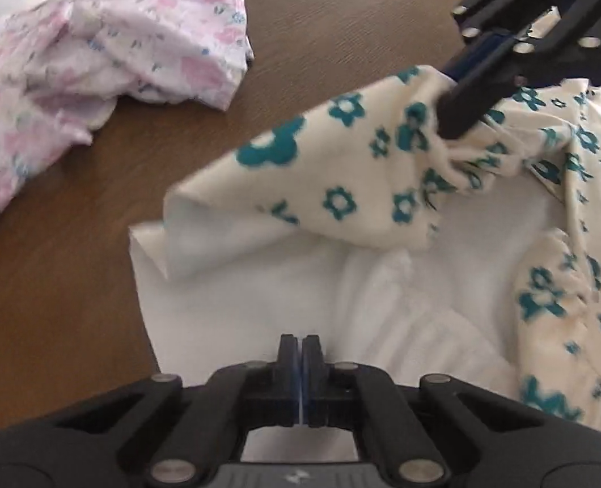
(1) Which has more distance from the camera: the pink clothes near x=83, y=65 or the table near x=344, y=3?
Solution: The table.
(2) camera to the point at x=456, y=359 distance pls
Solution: About 16.5 cm.
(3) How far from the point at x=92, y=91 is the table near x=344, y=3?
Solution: About 29.0 cm.
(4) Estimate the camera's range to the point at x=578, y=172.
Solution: About 24.4 cm.
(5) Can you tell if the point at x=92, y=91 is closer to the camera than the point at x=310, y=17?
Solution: Yes.
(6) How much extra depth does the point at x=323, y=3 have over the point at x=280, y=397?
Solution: About 29.2 cm.
